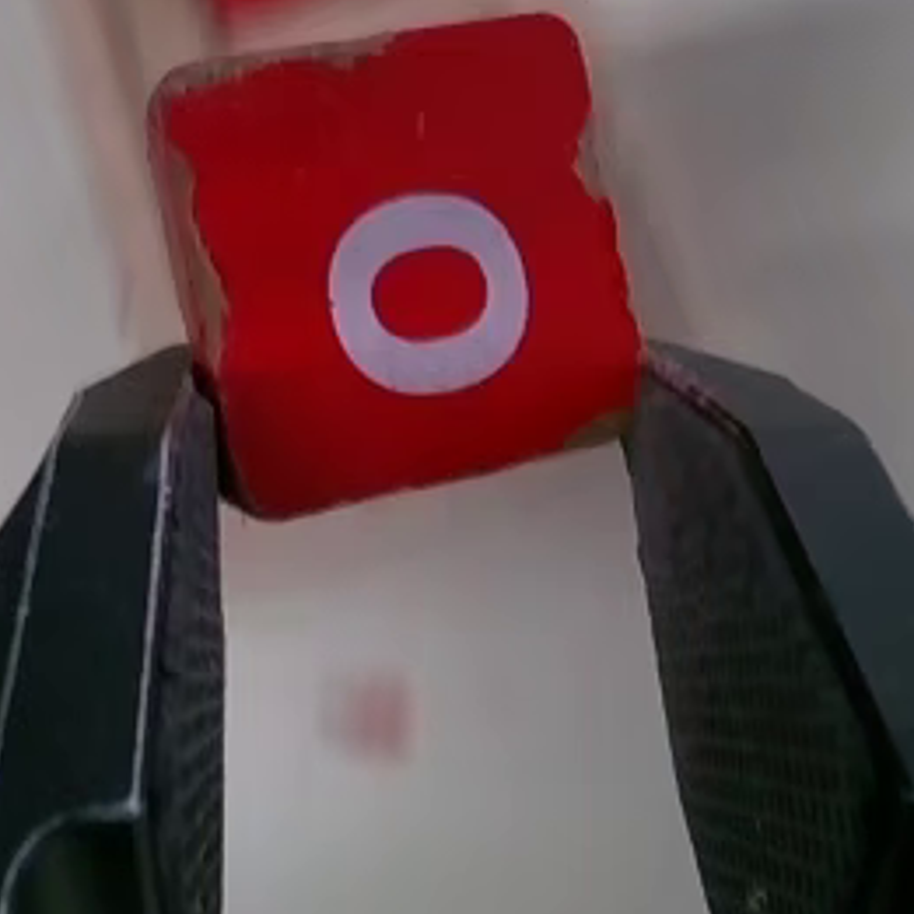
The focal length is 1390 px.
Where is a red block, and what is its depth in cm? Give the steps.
Location: (386, 211)
Edge pixels: (354, 44), (441, 477)
Span in pixels = sqrt((441 - 354)^2 + (477 - 44)^2) = 442 px
Real span ≈ 3.1 cm
Distance = focal length * real span / span in pixels = 1390 * 3.1 / 442 = 9.7 cm
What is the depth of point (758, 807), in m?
0.07
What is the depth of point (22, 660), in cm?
6.6
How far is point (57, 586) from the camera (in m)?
0.07
